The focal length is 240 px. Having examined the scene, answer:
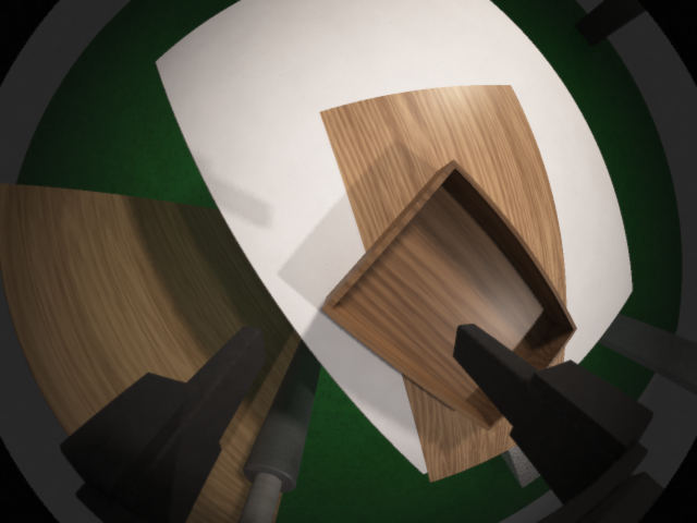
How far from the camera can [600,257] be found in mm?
237

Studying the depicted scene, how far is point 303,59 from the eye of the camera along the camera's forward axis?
8.45 inches

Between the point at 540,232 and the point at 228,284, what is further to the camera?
the point at 228,284

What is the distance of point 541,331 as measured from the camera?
0.809 ft

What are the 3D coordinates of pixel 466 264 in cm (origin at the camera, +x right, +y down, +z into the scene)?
(12.6, 0.3, 23.7)

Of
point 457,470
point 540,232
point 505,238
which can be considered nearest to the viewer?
point 505,238

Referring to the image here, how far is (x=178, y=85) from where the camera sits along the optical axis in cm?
21.5

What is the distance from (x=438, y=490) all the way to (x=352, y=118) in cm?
256.0

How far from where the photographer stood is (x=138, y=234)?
0.45m

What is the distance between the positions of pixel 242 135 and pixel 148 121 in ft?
5.43

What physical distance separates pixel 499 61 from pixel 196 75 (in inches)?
16.47

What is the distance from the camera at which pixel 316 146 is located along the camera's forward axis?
0.23 m

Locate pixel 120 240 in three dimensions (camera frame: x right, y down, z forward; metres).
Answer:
(-0.529, -0.049, 0.384)

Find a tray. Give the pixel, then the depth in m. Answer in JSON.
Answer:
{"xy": [450, 289], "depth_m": 0.240}

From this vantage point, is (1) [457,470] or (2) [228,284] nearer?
(1) [457,470]

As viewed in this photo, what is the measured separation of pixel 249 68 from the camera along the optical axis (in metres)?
0.21

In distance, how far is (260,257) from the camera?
0.792 feet

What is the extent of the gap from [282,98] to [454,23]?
0.28m
